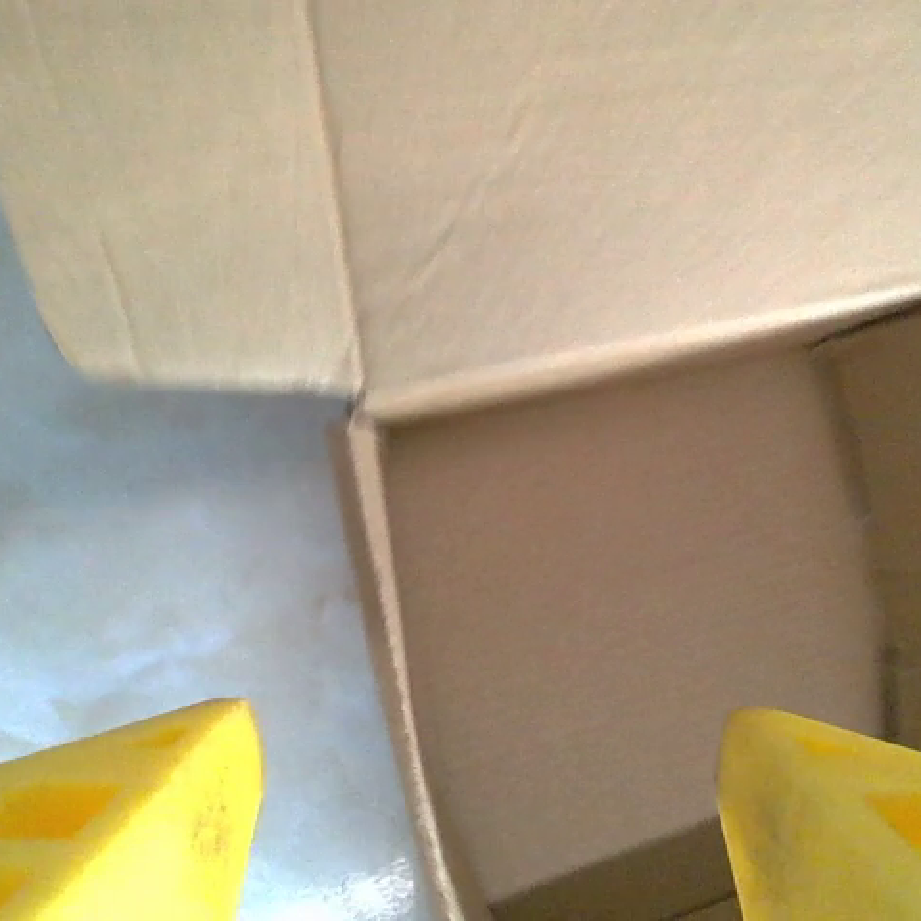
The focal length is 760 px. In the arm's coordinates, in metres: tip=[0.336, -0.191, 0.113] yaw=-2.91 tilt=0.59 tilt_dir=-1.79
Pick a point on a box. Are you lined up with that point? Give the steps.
Box: at (618, 259)
Going straight down, the gripper lands at: (383, 633)
Gap right in the picture ≈ 0.036 m
Gap up in the picture ≈ 0.077 m
Picture right, in the arm's axes = (cos(yaw), sin(yaw)) = (cos(-2.91), sin(-2.91)) = (-0.973, -0.230)
Picture up, in the arm's axes = (-sin(yaw), cos(yaw)) = (0.230, -0.973)
Move = gap right * picture right + gap up * picture up = 0.036 * (-0.973, -0.230) + 0.077 * (0.230, -0.973) = (-0.017, -0.083) m
Target = tip + move = (0.336, -0.191) + (-0.017, -0.083) = (0.319, -0.274) m
Length of the move = sqrt((-0.017)^2 + (-0.083)^2) = 0.085 m
Lined up (within 0.02 m)? 0.085 >= 0.02, so no
